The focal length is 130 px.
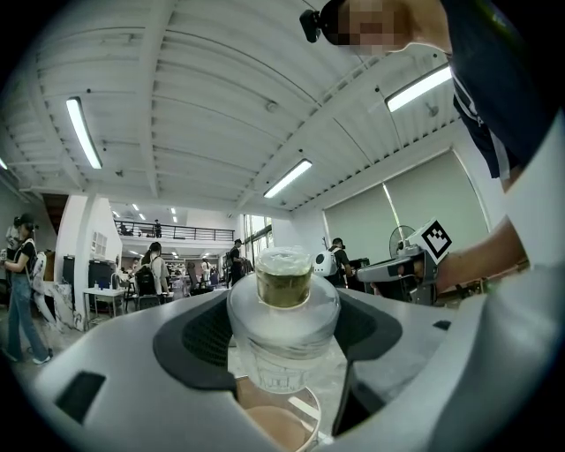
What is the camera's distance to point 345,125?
1.620 meters

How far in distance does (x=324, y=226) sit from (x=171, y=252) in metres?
6.807

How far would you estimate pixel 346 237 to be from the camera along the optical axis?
131.85 inches

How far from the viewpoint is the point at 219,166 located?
211.5 centimetres

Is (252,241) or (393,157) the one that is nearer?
(393,157)

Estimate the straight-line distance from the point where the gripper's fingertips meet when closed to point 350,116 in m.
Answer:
2.316

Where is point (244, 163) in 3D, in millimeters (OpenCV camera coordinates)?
(-654, -1110, 2214)

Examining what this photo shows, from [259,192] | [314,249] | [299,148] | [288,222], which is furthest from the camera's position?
[288,222]

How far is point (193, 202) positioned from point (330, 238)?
12.133 feet

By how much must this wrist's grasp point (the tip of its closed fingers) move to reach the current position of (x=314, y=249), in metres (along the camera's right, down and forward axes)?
(0.975, 0.650, 3.773)

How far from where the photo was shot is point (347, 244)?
3.318 m

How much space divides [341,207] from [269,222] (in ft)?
9.870

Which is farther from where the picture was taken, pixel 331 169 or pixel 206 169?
pixel 331 169

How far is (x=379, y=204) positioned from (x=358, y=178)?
790 mm

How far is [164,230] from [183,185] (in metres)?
4.237

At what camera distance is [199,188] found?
8.652 ft

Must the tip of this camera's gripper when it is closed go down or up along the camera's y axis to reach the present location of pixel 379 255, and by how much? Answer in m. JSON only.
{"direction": "down", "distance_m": 0.640}

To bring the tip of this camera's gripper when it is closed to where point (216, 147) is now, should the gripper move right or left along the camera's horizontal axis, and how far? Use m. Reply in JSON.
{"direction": "left", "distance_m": 1.001}

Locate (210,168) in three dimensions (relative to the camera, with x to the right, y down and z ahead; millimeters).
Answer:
(-1279, -1040, 2132)

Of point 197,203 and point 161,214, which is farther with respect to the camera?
point 161,214

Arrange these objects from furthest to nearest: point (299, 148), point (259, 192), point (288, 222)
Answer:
point (288, 222), point (259, 192), point (299, 148)

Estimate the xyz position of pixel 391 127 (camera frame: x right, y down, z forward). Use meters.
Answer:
(1.841, -1.653, 1.554)

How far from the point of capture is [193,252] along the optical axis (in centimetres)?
592.1

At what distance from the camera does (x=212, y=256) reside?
6.071 m

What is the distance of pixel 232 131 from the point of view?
1.544 metres

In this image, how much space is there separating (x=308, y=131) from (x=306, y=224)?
290.2 centimetres

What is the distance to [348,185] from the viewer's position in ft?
10.298
